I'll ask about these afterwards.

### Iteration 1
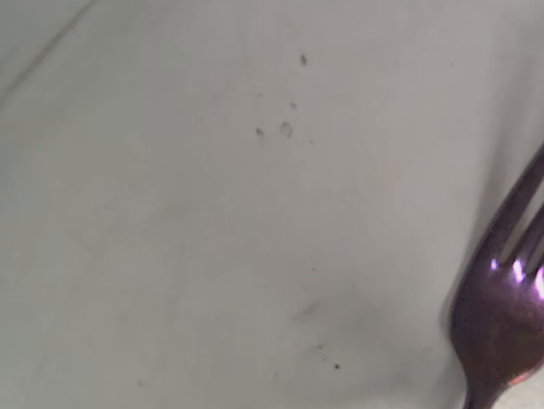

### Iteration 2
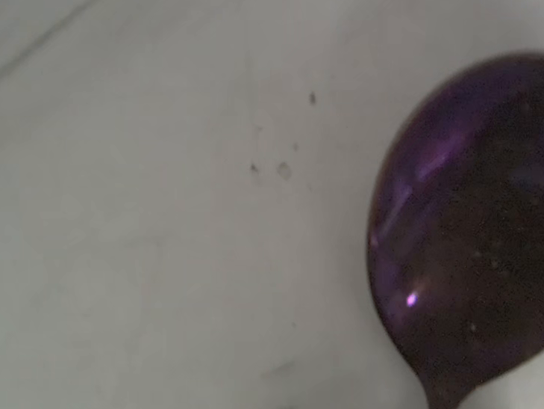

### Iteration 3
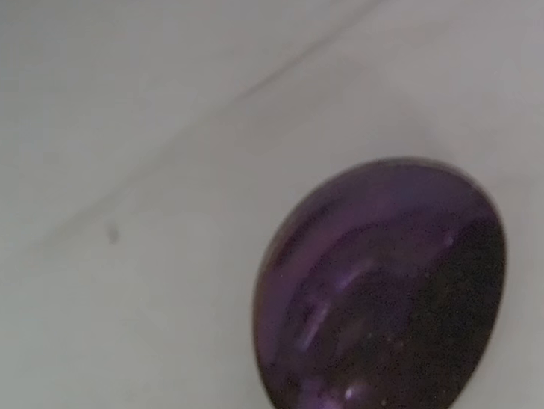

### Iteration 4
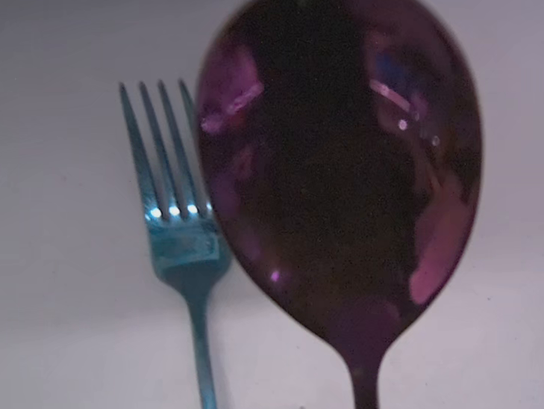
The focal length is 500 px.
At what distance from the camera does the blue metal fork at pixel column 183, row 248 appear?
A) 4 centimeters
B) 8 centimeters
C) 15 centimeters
C)
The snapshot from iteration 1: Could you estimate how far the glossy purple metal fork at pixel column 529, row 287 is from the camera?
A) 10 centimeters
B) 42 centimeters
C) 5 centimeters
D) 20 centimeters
A)
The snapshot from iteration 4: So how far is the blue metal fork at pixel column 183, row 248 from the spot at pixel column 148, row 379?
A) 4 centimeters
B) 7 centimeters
A)
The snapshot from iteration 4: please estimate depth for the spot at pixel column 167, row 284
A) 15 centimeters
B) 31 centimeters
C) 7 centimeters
A)
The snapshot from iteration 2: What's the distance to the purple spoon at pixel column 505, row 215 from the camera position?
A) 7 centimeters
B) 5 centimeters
A)
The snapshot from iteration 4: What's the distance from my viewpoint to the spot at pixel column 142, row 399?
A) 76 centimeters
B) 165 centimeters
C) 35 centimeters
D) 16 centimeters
D)
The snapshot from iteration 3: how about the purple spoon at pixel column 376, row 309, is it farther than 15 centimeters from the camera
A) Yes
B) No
B)
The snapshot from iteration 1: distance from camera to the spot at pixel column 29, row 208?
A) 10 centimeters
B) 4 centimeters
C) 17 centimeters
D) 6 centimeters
A)
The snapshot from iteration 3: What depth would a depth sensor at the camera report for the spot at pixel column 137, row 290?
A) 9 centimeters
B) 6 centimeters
A)
